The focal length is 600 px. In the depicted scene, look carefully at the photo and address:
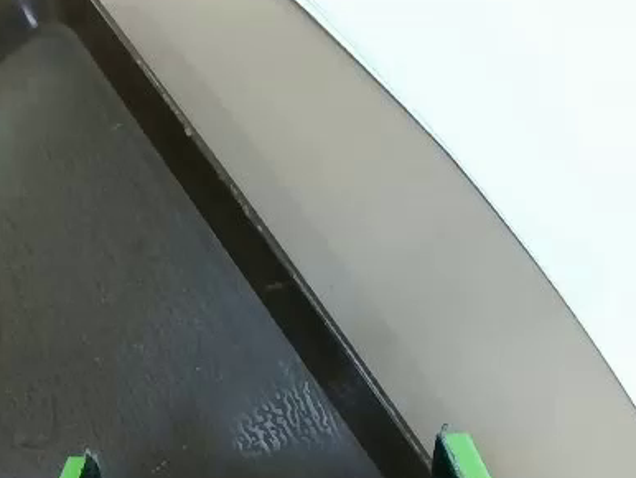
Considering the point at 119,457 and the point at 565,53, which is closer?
the point at 119,457

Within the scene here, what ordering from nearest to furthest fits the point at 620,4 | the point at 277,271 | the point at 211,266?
the point at 277,271 < the point at 211,266 < the point at 620,4

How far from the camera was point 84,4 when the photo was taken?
25.2 cm

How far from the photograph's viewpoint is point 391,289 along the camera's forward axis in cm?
24.8

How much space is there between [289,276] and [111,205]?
9.2cm

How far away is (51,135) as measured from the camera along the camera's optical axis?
10.36 inches

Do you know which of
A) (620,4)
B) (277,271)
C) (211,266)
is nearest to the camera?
(277,271)

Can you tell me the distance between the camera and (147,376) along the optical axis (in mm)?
240

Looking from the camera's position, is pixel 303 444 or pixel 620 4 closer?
pixel 303 444

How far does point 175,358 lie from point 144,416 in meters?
0.03

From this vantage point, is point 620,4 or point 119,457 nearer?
point 119,457

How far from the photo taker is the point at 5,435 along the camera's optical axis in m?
0.24

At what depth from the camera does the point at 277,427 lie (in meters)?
0.23

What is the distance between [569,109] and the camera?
0.26 m

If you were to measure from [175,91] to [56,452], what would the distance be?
17.5 centimetres

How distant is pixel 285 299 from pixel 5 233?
13.9cm

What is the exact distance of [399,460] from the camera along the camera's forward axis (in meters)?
0.22

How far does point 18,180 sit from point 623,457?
1.013 ft

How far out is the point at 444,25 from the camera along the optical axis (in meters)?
0.27

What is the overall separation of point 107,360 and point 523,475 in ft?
0.61

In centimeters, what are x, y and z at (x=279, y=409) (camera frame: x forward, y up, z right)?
(23.7, -7.0, -1.5)

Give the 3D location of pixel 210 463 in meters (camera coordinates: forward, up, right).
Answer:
(0.233, -0.093, -0.044)

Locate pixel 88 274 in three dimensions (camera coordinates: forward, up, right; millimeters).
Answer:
(250, -15, -101)
